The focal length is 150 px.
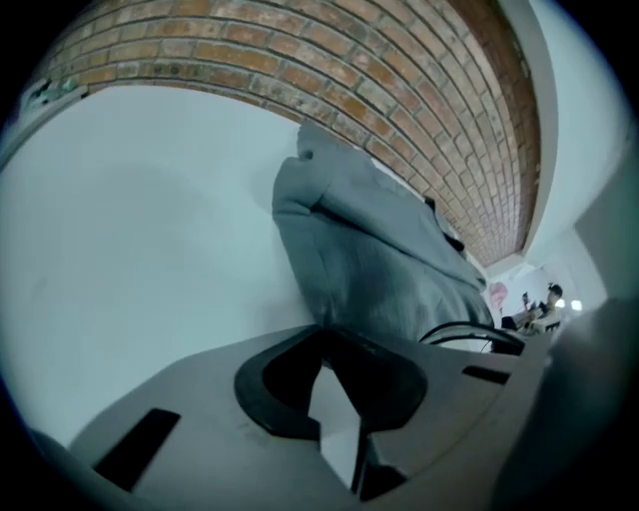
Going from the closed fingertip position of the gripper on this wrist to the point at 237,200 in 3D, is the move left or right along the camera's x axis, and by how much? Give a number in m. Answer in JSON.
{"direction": "left", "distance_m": 0.086}

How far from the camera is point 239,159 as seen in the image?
0.145 metres

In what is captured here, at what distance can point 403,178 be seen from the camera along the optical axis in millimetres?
508

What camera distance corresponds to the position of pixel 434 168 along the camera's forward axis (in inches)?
18.03

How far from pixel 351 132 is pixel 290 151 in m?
0.293

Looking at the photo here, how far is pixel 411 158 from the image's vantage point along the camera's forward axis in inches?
17.06

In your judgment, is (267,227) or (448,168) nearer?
(267,227)

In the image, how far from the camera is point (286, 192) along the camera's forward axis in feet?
0.472

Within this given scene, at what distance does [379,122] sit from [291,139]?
0.305 m

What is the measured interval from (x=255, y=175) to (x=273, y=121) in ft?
0.678

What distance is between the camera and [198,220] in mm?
96

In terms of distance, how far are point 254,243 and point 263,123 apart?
26.1cm

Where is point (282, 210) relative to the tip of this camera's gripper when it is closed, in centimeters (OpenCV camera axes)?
(-4.9, -9.7, 3.5)

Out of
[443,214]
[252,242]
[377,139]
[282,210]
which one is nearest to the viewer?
[252,242]

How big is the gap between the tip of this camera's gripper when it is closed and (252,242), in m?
0.090

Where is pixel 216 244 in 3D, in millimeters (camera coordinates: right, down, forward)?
(-78, -7, 97)

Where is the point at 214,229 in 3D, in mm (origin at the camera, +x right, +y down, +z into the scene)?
(-84, -19, 101)

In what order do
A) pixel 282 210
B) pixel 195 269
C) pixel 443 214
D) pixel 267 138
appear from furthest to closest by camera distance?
pixel 443 214 → pixel 267 138 → pixel 282 210 → pixel 195 269

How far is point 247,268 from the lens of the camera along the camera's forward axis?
0.102m

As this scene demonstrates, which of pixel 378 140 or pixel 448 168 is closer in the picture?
pixel 378 140

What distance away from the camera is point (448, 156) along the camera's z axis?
40.4 cm

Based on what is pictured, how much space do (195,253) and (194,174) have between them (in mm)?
87

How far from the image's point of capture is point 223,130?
156 millimetres

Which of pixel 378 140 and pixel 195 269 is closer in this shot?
pixel 195 269

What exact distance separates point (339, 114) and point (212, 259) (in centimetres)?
46.8

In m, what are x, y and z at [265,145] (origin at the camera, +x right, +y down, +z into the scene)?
(-0.084, -0.158, 0.183)

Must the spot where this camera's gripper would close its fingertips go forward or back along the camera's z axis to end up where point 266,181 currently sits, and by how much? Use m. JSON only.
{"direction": "forward", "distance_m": 0.040}
